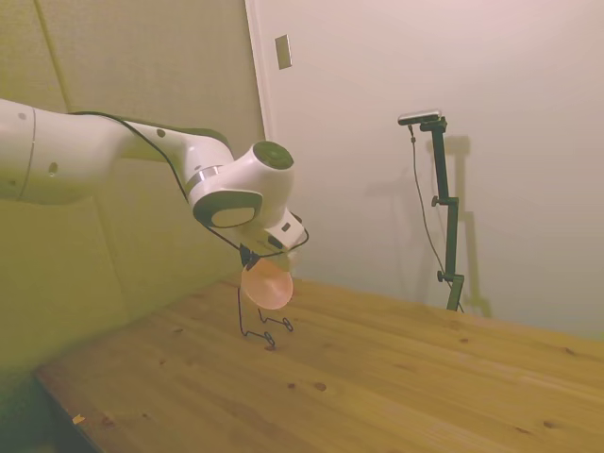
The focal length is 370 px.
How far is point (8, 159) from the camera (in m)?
0.376
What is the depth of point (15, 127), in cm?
38.0
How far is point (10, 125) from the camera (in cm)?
37.8
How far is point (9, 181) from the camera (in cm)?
38.8
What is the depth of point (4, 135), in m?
0.372
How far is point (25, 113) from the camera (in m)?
0.394
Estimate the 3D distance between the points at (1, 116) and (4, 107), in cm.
1.5
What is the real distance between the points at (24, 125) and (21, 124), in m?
0.002
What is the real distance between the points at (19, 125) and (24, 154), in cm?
3.1
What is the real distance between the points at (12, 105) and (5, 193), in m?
0.095
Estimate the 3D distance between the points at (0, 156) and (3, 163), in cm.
0.8
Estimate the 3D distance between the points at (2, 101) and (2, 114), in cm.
2.4
